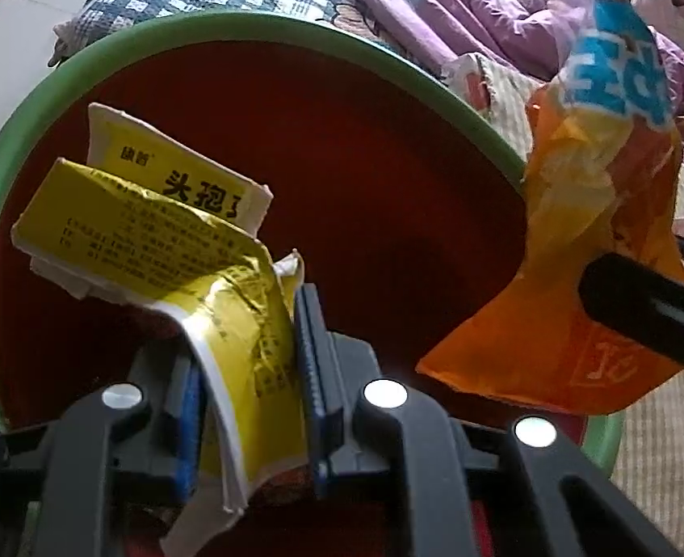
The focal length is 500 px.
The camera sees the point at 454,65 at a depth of 37 centimetres.
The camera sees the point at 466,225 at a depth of 24 centimetres.
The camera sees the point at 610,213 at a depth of 11 centimetres.
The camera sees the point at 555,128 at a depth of 12 centimetres.
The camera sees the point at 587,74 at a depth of 11 centimetres.
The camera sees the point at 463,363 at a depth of 14 centimetres.
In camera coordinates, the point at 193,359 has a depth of 9 centimetres.
